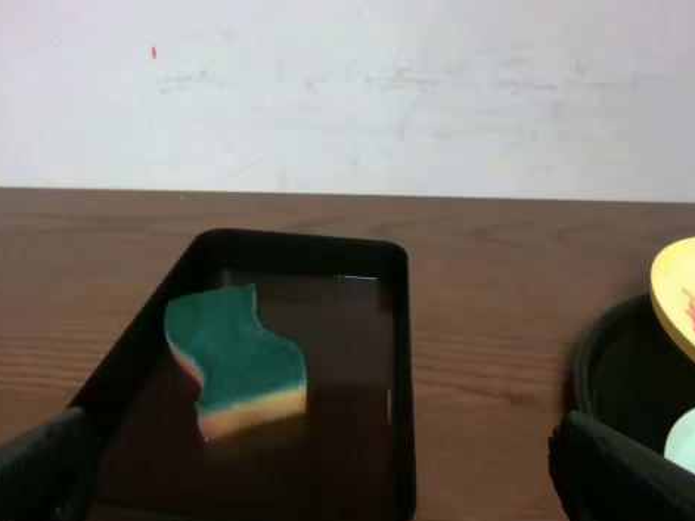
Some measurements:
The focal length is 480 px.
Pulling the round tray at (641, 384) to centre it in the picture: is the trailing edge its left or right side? Right.
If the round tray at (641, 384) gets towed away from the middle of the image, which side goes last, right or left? Left.
